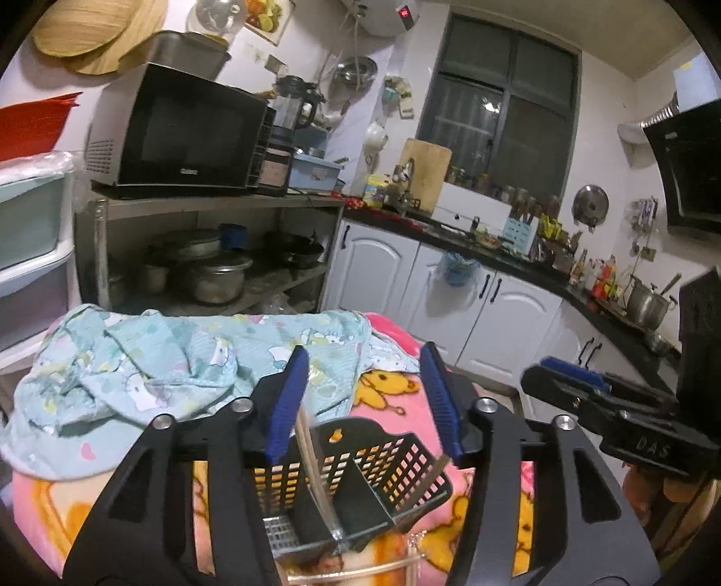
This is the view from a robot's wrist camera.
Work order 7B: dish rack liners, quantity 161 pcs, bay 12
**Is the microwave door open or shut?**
Shut

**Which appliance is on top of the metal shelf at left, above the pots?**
Microwave

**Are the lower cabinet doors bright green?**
No, they're white

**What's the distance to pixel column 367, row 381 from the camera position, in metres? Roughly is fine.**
0.48 m.

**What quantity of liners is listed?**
161 pcs

